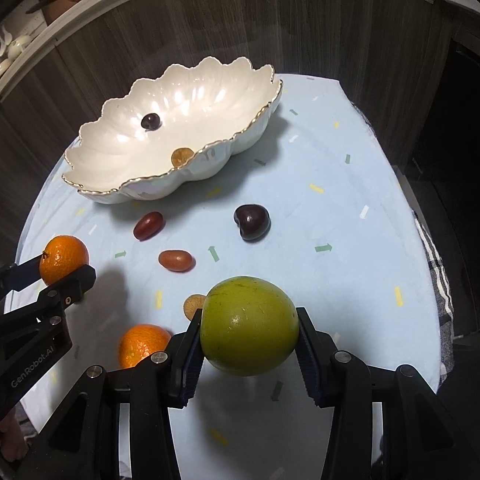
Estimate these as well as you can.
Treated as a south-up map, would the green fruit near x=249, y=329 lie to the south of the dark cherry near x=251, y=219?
no
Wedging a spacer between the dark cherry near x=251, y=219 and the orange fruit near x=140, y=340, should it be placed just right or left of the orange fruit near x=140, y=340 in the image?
right
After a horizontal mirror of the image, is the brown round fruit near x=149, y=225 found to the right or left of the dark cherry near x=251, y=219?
right
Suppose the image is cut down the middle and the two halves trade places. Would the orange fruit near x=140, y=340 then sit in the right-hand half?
yes
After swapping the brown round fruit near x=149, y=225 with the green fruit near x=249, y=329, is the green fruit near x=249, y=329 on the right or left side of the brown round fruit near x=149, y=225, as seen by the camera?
left
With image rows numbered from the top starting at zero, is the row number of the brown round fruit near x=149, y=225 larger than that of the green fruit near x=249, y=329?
no
